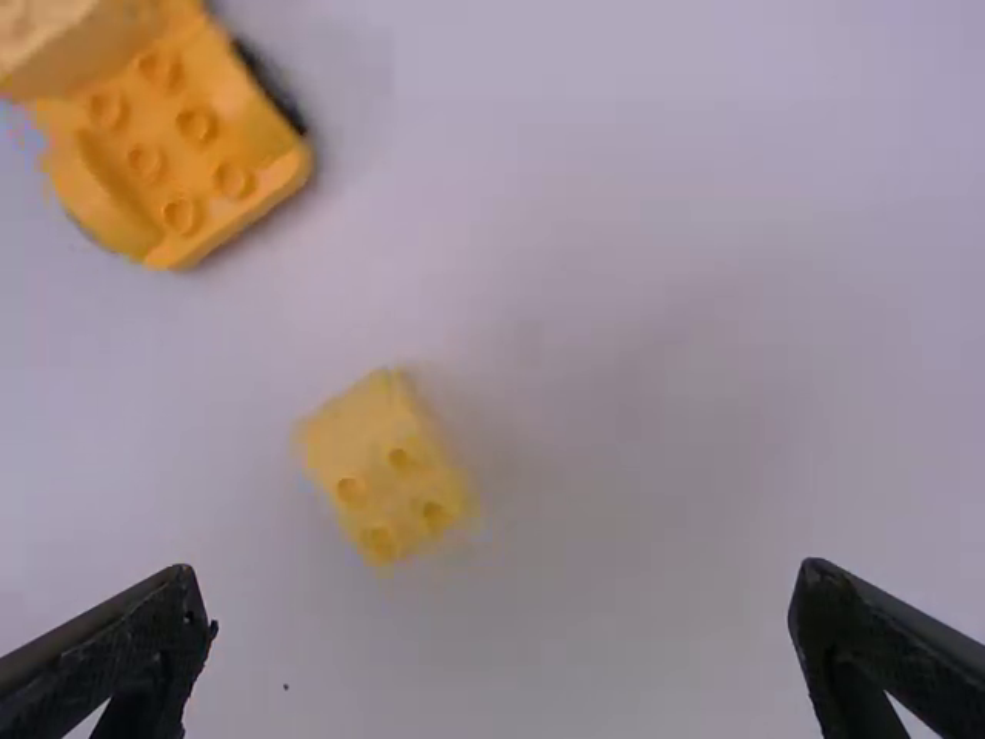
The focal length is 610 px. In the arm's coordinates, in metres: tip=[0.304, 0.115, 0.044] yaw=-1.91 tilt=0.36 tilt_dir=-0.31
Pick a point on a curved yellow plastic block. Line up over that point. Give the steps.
Curved yellow plastic block: at (371, 445)
Where the gripper would land: (502, 466)
Gap right in the image ≈ -0.034 m
Gap up in the image ≈ 0.011 m
Image right, in the arm's axes = (cos(yaw), sin(yaw)) = (cos(-1.91), sin(-1.91)) = (-0.333, -0.943)
Image up, in the arm's axes = (-sin(yaw), cos(yaw)) = (0.943, -0.333)
Move = gap right × image right + gap up × image up = -0.034 × (-0.333, -0.943) + 0.011 × (0.943, -0.333) = (0.022, 0.028) m
New position = tip + move = (0.304, 0.115) + (0.022, 0.028) = (0.326, 0.143) m
Distance to move = √(0.022² + 0.028²) = 0.036 m
Lined up already (within 0.02 m)? 0.036 ≥ 0.02, so no
